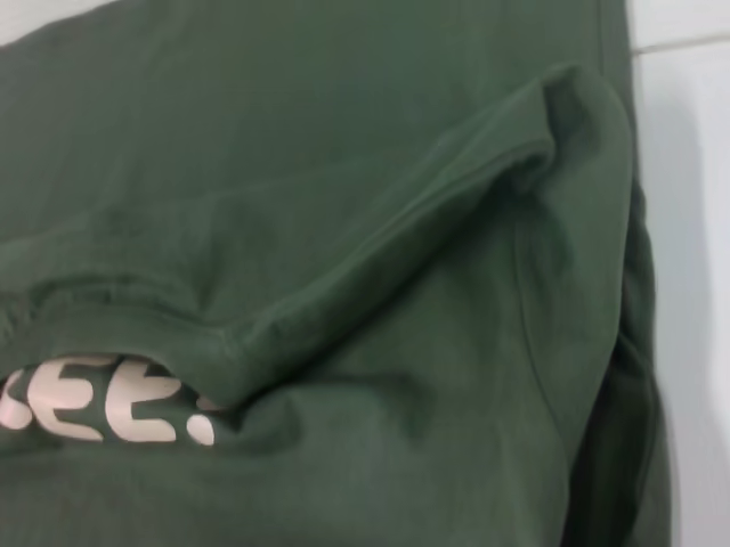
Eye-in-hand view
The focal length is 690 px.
Need depth of the shirt at 342,137 from the camera.
Options: 35.0 cm | 107.1 cm | 61.2 cm
35.0 cm
How far does the shirt at 342,137 sit from the lettering at 122,403?
Options: 10.2 cm | 43.0 cm | 16.5 cm | 26.6 cm
16.5 cm
How far back from the lens is the lettering at 122,403?
Options: 9.6 cm | 17.2 cm | 5.3 cm | 31.0 cm
31.0 cm
Estimate how far from the lens the spot at 248,129 is.
Options: 38.2 cm | 60.3 cm
38.2 cm
